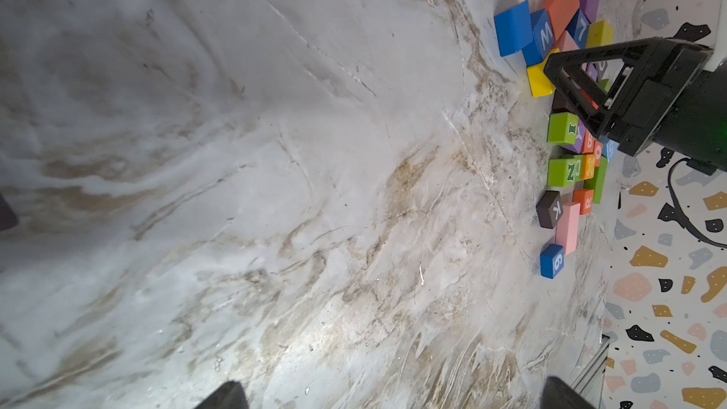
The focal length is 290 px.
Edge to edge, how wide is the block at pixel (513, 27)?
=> Approx. 2.9 cm
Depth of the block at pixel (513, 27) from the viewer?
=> Approx. 23.2 cm
